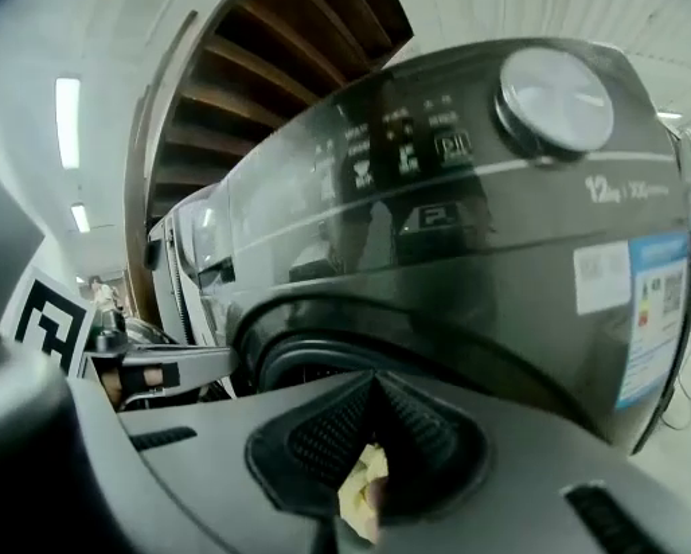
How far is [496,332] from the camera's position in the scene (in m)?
0.088

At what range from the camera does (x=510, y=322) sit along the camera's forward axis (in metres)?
0.083

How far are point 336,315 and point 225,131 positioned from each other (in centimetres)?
165.6

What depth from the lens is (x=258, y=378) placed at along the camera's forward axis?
0.245m

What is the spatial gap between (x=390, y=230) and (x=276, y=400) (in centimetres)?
10.1

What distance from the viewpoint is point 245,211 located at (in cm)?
18.9

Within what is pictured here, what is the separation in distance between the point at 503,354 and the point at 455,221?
0.079 meters

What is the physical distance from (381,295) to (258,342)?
0.168m

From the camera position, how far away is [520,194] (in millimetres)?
72

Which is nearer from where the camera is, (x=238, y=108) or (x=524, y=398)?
(x=524, y=398)

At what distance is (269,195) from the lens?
0.539 feet

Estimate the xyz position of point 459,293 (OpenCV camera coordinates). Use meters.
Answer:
(0.060, 0.009, 0.097)

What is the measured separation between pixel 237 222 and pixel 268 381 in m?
0.184

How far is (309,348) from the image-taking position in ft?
0.557

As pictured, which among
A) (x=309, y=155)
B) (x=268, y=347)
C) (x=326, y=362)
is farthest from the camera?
(x=268, y=347)

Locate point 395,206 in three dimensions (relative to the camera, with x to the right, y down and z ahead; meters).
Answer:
(0.028, -0.040, 0.108)

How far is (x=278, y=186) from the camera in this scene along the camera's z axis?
15.7 cm

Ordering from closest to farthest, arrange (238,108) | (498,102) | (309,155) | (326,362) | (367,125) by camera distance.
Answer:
1. (498,102)
2. (367,125)
3. (309,155)
4. (326,362)
5. (238,108)

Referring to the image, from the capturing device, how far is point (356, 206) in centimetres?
12.4

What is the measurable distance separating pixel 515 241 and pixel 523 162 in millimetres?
41

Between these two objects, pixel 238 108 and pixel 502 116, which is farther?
pixel 238 108

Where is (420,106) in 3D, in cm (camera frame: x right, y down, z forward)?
(4.0, -9.9, 9.0)
